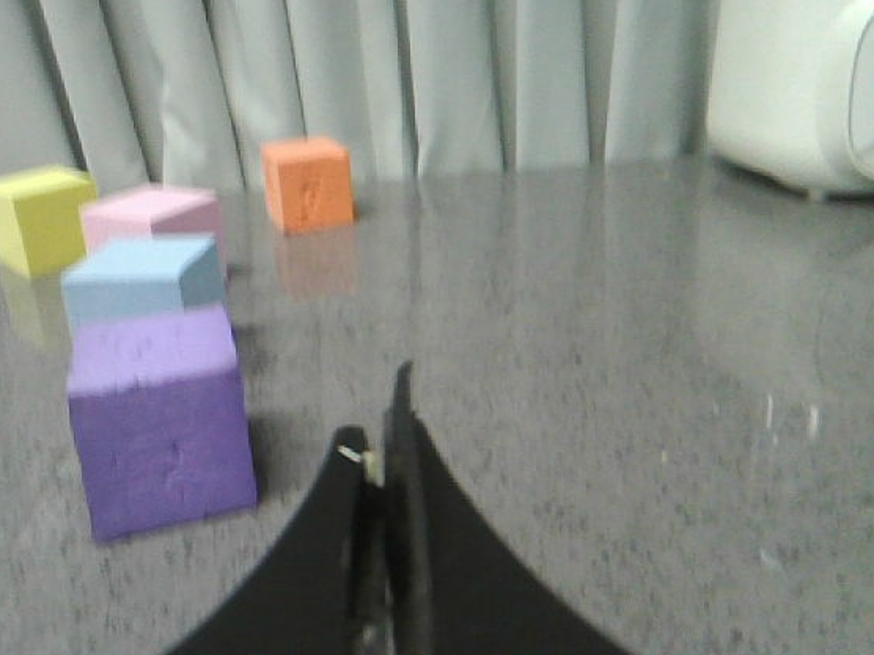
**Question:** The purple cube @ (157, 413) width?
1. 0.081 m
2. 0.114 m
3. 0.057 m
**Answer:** 3. 0.057 m

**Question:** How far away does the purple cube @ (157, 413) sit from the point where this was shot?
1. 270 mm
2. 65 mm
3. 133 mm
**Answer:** 1. 270 mm

